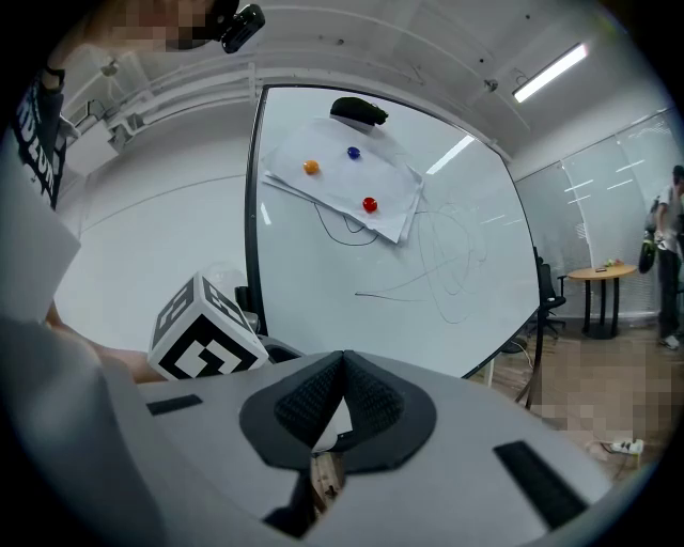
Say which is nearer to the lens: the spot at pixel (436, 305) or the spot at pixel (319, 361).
The spot at pixel (319, 361).
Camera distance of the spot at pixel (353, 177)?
29.9 centimeters.
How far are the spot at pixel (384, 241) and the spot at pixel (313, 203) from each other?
15.0 centimeters.
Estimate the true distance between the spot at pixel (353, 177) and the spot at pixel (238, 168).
147.0 centimeters.
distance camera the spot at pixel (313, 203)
27.4 centimeters.
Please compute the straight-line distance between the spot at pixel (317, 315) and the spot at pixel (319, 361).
16.9 centimeters.
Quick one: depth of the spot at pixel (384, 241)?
30.1 centimeters.
